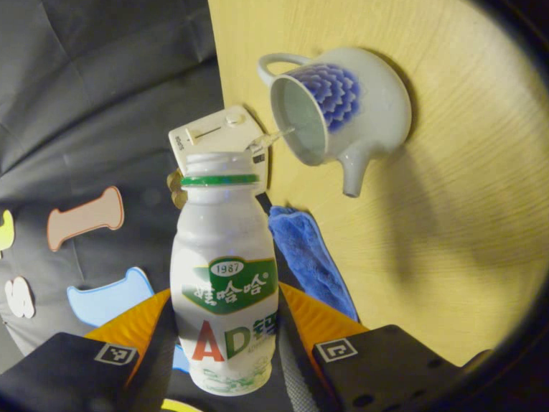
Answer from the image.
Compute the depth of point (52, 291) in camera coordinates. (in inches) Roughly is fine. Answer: I'd estimate 18 inches.
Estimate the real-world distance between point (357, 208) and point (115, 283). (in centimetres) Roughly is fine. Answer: Somewhere around 67 centimetres.
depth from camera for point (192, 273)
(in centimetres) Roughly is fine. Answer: I'd estimate 9 centimetres.
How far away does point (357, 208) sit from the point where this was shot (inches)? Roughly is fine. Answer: 11 inches.
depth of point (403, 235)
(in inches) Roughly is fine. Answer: Depth: 8 inches.
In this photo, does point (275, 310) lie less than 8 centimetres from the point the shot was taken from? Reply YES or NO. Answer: NO
